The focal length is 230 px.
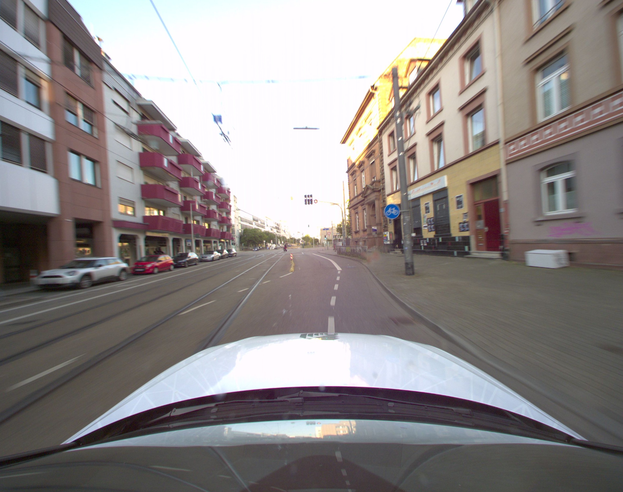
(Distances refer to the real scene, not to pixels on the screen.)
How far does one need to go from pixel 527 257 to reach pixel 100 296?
54.0ft

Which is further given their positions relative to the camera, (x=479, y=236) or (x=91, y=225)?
(x=91, y=225)

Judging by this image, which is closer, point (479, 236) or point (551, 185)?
point (551, 185)

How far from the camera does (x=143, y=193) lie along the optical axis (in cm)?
2026

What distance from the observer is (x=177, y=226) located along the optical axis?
24251 millimetres

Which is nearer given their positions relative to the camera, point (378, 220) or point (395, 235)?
point (395, 235)

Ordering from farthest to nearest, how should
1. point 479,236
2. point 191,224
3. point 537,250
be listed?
point 191,224, point 479,236, point 537,250

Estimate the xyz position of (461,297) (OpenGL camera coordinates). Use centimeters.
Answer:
(346, -125, -555)

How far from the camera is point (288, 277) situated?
11.0m

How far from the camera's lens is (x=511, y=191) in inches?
376

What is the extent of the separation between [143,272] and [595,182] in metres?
23.8

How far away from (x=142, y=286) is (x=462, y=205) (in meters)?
16.8

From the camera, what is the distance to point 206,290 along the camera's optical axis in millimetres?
8857

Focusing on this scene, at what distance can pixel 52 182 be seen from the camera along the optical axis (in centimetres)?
1271

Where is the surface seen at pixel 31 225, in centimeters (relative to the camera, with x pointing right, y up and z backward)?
(-1830, 123, -1501)

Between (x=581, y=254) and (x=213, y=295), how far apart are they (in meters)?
11.9

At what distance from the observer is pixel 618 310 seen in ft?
13.2

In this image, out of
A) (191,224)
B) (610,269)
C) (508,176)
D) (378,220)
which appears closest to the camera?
(610,269)

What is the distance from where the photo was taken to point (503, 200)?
9.93 metres

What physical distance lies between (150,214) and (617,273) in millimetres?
29462

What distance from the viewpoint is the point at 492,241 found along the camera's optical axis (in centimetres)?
1082

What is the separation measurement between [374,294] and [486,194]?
30.4ft

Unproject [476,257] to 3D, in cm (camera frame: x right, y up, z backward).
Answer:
(759, -60, -1100)
